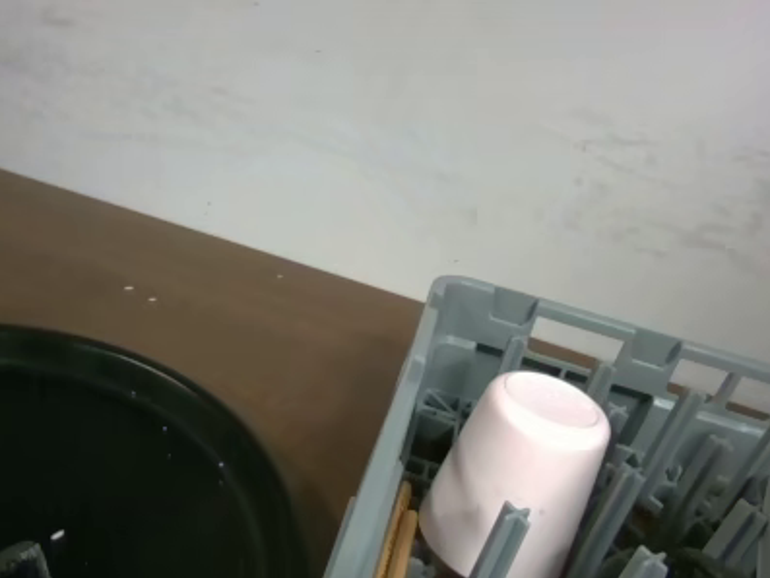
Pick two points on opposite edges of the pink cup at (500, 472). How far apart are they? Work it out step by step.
True size ≈ 6.3 cm
Opposite edges: (451, 452), (584, 506)
Size in the image = √((584 - 451)² + (506 - 452)²) = 144 px
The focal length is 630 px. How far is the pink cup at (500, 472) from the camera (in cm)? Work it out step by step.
Depth = focal length × true size / size in the image = 630 × 6.3 / 144 = 27.6 cm
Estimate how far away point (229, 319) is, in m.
0.523
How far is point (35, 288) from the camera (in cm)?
50.2
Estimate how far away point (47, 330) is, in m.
0.411
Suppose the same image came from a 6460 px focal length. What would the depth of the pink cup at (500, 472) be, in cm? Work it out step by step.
Depth = focal length × true size / size in the image = 6460 × 6.3 / 144 = 282.6 cm
